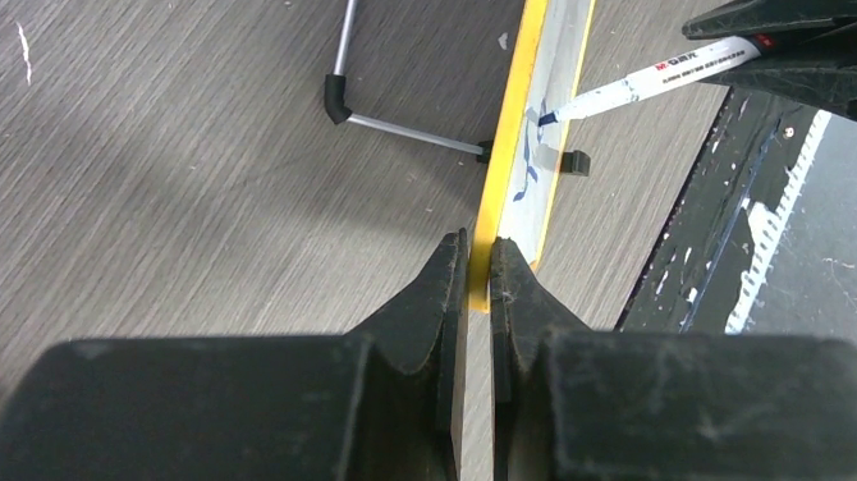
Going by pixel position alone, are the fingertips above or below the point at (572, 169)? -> The fingertips appear below the point at (572, 169) in the shot.
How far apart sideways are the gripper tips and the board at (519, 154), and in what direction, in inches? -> For the board at (519, 154): 0.5 inches to the right.
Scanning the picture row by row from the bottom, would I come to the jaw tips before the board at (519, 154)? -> Yes.
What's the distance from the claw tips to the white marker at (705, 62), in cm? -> Something like 10.6 centimetres.
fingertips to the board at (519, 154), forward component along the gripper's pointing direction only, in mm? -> Around 21 millimetres to go.
